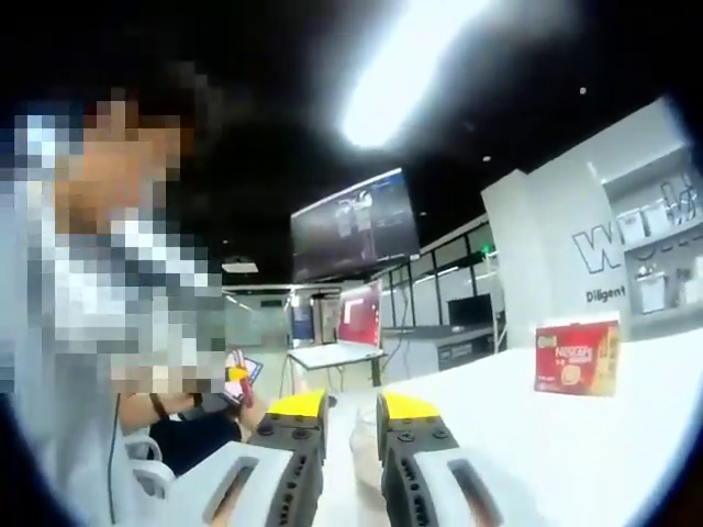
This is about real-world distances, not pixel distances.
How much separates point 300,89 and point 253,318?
4151 millimetres

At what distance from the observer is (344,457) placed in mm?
322

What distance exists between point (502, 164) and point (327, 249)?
2526 mm

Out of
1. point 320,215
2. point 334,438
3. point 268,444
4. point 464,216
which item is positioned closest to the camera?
point 268,444

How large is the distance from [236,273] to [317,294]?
6.664 ft

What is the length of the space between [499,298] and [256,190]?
10.342ft

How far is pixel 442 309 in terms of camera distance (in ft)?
14.469

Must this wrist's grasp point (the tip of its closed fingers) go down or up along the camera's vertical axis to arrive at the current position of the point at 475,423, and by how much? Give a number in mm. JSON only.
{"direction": "down", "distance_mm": 232}

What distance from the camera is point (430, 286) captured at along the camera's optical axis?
4.754m

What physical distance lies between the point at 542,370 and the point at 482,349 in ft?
7.309

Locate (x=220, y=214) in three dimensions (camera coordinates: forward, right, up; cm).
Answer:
(279.8, -187.2, 99.0)

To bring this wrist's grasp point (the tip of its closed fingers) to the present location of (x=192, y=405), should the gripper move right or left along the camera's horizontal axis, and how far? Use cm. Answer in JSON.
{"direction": "left", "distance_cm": 38.0}

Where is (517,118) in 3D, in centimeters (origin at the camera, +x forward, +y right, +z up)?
(135.1, 157.2, 159.2)

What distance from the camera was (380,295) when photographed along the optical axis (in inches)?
31.45

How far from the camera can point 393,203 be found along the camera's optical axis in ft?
2.559

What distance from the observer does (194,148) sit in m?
1.614

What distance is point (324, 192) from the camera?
2.702 metres

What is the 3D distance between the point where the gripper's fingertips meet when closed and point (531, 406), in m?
0.496

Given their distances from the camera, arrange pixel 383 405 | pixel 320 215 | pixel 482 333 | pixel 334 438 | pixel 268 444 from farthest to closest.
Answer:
1. pixel 482 333
2. pixel 320 215
3. pixel 334 438
4. pixel 383 405
5. pixel 268 444

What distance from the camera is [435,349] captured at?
219.3 centimetres

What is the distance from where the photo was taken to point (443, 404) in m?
0.513

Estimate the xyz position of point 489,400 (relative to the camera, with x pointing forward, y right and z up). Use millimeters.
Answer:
(468, 348, -296)

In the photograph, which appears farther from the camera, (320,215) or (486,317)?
(486,317)

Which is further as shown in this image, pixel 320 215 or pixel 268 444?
pixel 320 215

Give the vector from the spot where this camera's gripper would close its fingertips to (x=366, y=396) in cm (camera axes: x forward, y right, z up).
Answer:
(53.9, 3.0, -29.5)

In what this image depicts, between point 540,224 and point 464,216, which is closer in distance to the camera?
point 540,224

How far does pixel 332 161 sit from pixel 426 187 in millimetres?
1269
